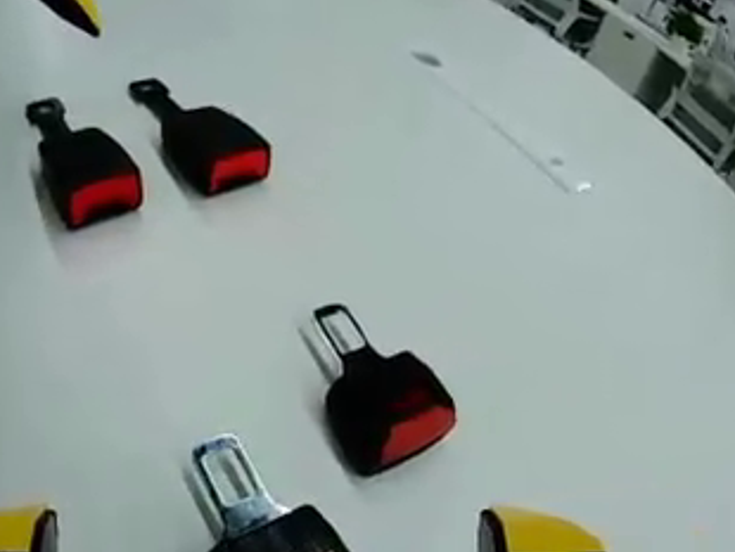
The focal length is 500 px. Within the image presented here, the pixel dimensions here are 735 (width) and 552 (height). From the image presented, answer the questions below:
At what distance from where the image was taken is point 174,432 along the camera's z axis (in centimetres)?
20.4

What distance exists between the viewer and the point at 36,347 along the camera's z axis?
203 mm

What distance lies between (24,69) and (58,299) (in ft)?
0.958

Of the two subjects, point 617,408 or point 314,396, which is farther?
point 617,408

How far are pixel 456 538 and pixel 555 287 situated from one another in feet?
0.756

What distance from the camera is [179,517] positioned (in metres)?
0.179

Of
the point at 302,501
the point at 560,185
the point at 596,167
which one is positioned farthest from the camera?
the point at 596,167

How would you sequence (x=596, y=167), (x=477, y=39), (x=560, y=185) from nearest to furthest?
(x=560, y=185)
(x=596, y=167)
(x=477, y=39)

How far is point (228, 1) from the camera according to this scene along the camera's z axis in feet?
1.936

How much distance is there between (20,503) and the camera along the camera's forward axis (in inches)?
6.03

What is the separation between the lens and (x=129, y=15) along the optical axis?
48.7 centimetres

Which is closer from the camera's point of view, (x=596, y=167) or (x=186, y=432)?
(x=186, y=432)

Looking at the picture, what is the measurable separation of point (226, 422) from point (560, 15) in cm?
307.8

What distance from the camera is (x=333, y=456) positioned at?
0.741 feet

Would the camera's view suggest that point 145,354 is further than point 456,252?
No

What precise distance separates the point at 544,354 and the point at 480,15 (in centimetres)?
86.9

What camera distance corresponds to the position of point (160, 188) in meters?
0.306

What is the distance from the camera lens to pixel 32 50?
387 millimetres

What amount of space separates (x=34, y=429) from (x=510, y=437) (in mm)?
248

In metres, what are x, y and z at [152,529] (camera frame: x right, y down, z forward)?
(-0.082, 0.104, 0.171)

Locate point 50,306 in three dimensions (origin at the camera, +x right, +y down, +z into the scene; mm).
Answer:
(-160, 15, 220)

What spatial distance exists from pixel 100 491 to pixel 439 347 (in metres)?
0.202

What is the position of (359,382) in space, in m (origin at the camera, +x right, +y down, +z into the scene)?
(-0.003, 0.049, 0.231)
